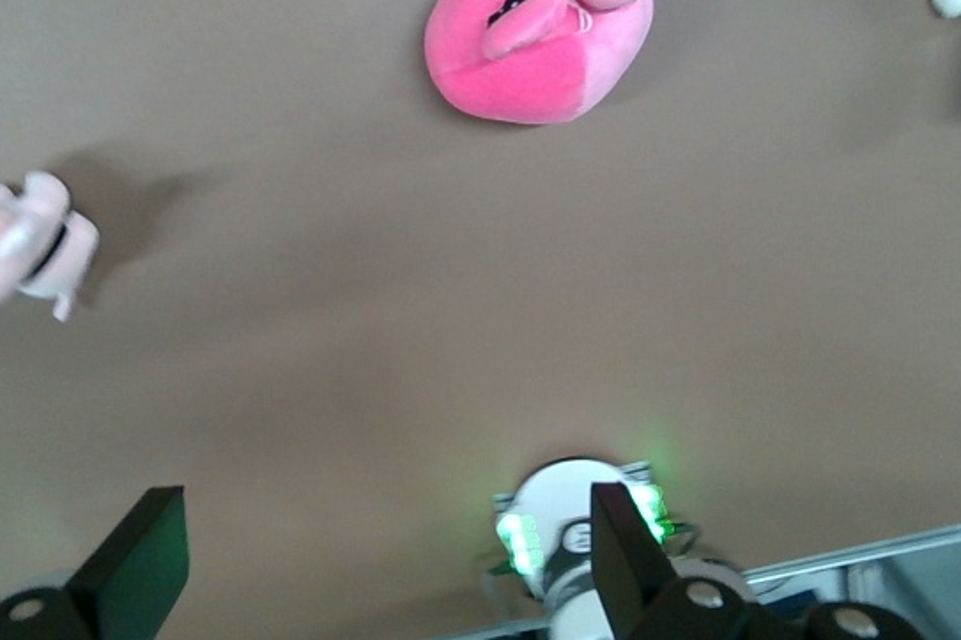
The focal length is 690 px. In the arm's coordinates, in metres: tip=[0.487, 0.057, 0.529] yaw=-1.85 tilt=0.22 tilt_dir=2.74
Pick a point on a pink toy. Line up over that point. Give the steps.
Pink toy: at (538, 29)
Going straight down, the gripper lands at: (432, 124)
Error right in the picture: about 0.075 m
Error up in the picture: about 0.095 m
Picture right, in the arm's axes = (cos(yaw), sin(yaw)) = (cos(-1.85), sin(-1.85)) = (-0.276, -0.961)
Picture up, in the arm's axes = (-sin(yaw), cos(yaw)) = (0.961, -0.276)
Move = error right * picture right + error up * picture up = 0.075 * (-0.276, -0.961) + 0.095 * (0.961, -0.276) = (0.071, -0.098) m
Target = tip + move = (0.487, 0.057) + (0.071, -0.098) = (0.558, -0.041) m
Distance to move = sqrt(0.071^2 + (-0.098)^2) = 0.121 m
Lined up before the move (within 0.02 m)? 0.121 >= 0.02, so no
